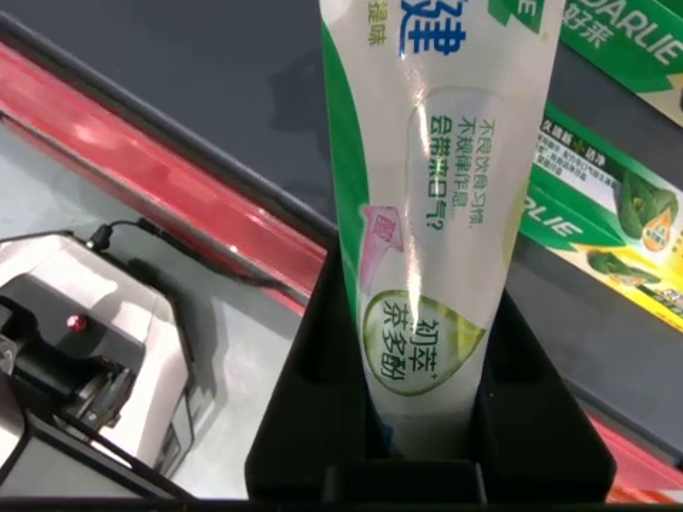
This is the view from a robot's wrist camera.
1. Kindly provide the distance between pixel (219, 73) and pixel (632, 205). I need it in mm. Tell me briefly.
Looks like 175 mm.
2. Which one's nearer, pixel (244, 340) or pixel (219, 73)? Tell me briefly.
Pixel (219, 73), by the look of it.
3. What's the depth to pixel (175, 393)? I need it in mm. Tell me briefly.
Looks like 908 mm.
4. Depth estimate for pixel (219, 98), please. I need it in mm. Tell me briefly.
About 203 mm from the camera.
